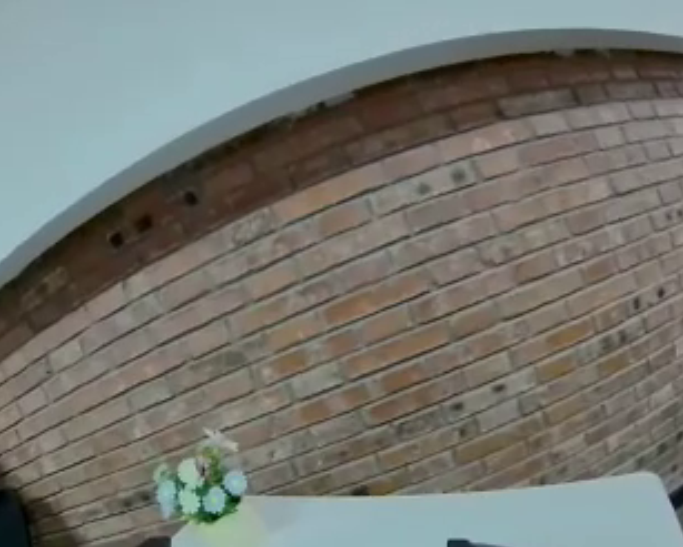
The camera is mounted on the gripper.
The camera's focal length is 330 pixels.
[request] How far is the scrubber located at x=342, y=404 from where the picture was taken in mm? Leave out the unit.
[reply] Scrubber not visible
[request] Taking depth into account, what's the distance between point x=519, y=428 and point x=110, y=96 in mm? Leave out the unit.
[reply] 1115
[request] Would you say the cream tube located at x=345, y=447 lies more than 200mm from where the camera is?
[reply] No cream tube in view
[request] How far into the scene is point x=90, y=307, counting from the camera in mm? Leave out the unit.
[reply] 663
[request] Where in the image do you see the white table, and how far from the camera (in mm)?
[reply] x=479, y=521, 334mm
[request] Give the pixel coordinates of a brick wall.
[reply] x=479, y=303
